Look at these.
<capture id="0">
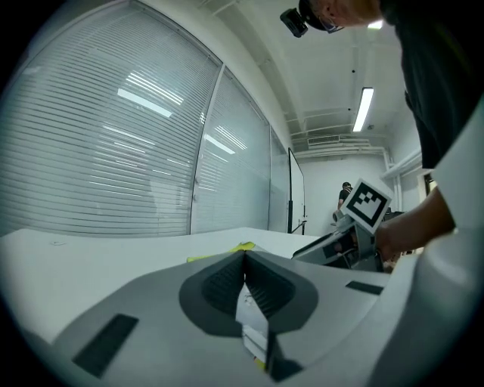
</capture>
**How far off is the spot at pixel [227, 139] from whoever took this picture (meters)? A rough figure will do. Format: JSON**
{"result_m": 0.82}

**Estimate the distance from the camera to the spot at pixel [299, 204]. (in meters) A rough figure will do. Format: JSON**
{"result_m": 1.46}

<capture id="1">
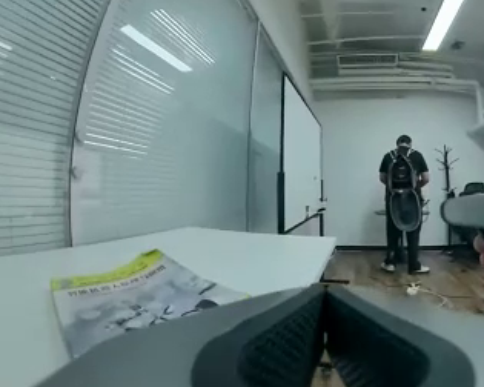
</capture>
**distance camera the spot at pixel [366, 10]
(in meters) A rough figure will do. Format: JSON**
{"result_m": 1.95}

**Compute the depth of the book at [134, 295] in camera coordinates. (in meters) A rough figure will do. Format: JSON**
{"result_m": 0.29}

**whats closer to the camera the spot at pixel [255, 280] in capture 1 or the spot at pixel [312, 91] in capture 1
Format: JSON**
{"result": "spot at pixel [255, 280] in capture 1"}

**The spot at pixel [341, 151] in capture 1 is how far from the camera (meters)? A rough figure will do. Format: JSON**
{"result_m": 3.12}

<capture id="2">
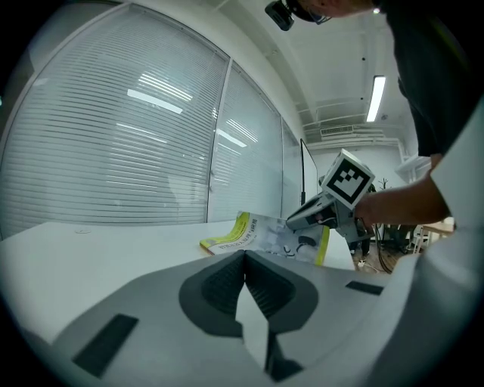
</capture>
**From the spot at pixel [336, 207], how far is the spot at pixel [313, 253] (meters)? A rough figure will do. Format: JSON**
{"result_m": 0.11}

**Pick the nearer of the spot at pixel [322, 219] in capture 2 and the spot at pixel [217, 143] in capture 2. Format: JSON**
{"result": "spot at pixel [322, 219] in capture 2"}

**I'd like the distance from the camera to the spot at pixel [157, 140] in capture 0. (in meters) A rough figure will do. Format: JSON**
{"result_m": 0.43}

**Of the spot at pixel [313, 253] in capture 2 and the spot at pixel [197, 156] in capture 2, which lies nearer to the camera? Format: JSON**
{"result": "spot at pixel [313, 253] in capture 2"}

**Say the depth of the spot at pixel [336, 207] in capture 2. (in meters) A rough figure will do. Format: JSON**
{"result_m": 0.16}

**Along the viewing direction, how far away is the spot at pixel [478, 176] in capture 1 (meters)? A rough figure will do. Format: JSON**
{"result_m": 2.19}

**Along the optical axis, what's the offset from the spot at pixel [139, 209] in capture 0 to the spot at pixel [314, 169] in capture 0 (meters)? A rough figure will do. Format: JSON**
{"result_m": 2.54}

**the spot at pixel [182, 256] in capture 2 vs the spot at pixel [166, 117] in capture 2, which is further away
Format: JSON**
{"result": "spot at pixel [166, 117] in capture 2"}

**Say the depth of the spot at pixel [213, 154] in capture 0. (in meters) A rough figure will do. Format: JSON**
{"result_m": 0.70}

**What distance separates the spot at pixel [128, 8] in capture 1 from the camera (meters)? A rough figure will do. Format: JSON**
{"result_m": 0.64}

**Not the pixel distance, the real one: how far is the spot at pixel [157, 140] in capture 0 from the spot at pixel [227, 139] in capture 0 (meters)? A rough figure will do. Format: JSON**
{"result_m": 0.51}

